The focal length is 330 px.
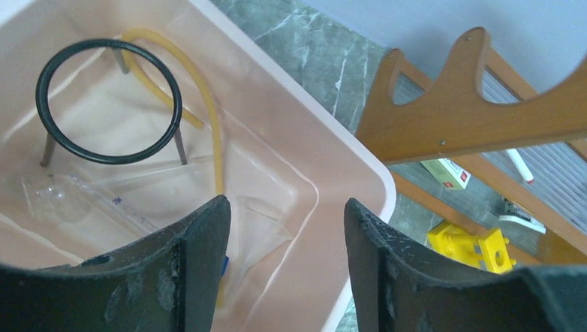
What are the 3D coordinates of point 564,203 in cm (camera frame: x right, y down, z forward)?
(34.4, 4.8, 39.9)

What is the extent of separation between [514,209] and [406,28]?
13.94 inches

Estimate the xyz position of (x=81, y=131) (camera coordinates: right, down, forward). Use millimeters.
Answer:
(-198, -33, 303)

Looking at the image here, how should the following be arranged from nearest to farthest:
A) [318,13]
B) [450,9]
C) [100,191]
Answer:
1. [100,191]
2. [450,9]
3. [318,13]

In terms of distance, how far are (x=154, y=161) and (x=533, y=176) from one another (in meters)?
0.420

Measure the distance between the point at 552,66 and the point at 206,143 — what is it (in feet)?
1.611

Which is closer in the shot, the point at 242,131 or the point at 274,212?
the point at 242,131

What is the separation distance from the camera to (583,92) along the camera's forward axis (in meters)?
0.211

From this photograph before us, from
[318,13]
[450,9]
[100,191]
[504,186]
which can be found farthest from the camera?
[318,13]

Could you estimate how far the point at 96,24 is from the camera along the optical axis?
0.784ft

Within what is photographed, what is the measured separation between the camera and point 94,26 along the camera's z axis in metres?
0.239

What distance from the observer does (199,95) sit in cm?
32.7

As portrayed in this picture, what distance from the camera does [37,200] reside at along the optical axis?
0.279 metres

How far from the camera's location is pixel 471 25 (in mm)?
416

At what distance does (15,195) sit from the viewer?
26.5cm

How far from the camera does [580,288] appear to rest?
3.2 centimetres

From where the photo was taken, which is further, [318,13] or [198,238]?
[318,13]

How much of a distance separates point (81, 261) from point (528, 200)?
0.455 meters

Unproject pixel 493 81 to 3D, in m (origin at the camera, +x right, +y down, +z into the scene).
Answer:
(0.225, -0.095, 0.356)

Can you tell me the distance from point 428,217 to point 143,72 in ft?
1.432

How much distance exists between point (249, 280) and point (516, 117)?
29.6cm

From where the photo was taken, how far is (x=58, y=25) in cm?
20.6

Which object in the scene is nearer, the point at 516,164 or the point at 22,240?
the point at 22,240
